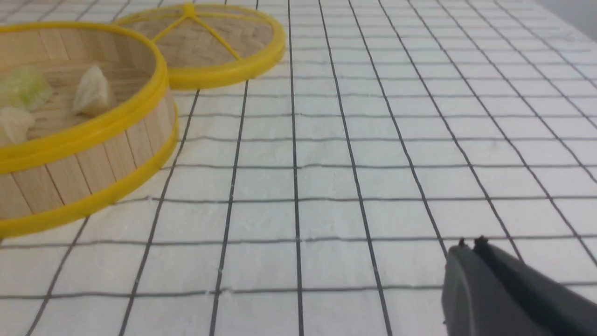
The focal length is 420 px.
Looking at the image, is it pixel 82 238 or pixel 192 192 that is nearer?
pixel 82 238

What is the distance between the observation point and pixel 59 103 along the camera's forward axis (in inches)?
14.19

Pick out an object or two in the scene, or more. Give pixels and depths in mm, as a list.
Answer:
- steamer (93, 161): 278 mm

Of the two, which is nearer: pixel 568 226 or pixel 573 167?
pixel 568 226

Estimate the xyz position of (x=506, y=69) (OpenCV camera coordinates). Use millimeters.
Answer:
(229, -122, 489)

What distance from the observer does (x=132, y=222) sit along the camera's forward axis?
289mm

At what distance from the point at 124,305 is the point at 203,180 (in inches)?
4.43

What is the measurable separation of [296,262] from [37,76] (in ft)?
0.901

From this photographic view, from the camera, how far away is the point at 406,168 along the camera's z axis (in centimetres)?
34.3

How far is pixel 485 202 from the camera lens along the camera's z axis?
314mm

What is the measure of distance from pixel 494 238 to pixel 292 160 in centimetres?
16.2

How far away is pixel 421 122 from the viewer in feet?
1.306

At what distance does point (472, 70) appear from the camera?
1.593ft

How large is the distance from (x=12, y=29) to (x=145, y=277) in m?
0.296

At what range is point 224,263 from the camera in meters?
0.264

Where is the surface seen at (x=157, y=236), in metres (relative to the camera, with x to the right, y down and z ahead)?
(-0.099, 0.040, 0.280)

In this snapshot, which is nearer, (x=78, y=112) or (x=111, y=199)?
(x=111, y=199)

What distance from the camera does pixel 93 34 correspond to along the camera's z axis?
40.4cm
